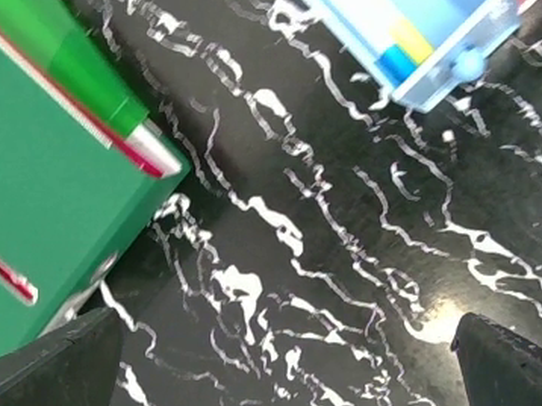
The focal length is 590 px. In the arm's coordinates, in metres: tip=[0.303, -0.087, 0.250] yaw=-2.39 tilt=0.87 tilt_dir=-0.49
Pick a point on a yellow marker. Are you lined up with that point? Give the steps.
Yellow marker: at (408, 37)
Going straight down, the gripper lands at: (428, 258)
Offset right in the picture: about -0.013 m
Offset up in the picture: about 0.135 m
Picture right, in the arm's axes = (cos(yaw), sin(yaw)) = (cos(-2.39), sin(-2.39)) = (-0.731, -0.683)
Picture up, in the arm's axes = (-sin(yaw), cos(yaw)) = (0.683, -0.731)
Move = offset right * picture right + offset up * picture up = -0.013 * (-0.731, -0.683) + 0.135 * (0.683, -0.731) = (0.102, -0.090) m
New position = tip + move = (0.303, -0.087) + (0.102, -0.090) = (0.405, -0.177) m
Distance to move = sqrt(0.102^2 + (-0.090)^2) = 0.136 m
Lined up (within 0.02 m)? 0.136 >= 0.02, so no
